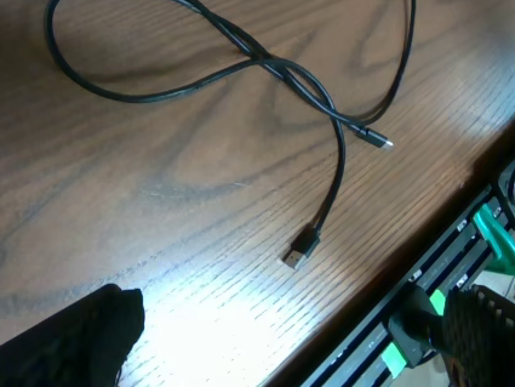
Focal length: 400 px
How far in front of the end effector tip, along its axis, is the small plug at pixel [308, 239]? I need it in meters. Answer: 0.180 m.
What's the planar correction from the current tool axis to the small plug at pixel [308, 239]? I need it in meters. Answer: Right 0.010 m, down 0.112 m.
